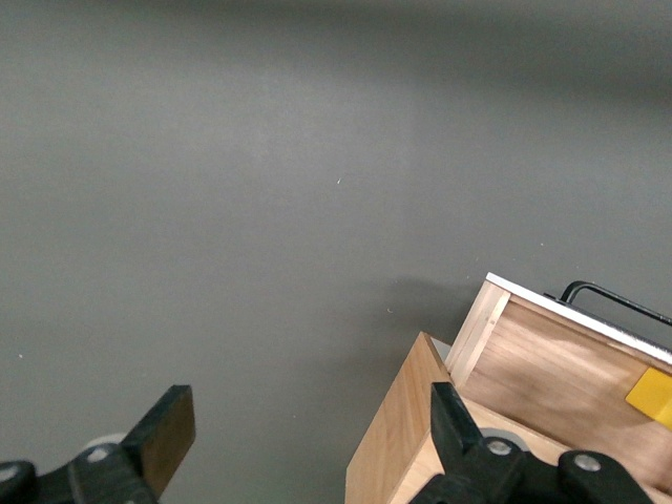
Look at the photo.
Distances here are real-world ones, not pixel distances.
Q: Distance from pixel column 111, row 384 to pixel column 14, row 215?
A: 11.8 inches
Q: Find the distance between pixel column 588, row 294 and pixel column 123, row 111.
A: 28.7 inches
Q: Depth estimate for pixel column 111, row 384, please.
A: 25.4 inches
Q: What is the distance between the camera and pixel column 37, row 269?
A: 24.6 inches
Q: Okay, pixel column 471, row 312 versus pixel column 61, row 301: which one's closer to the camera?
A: Pixel column 471, row 312
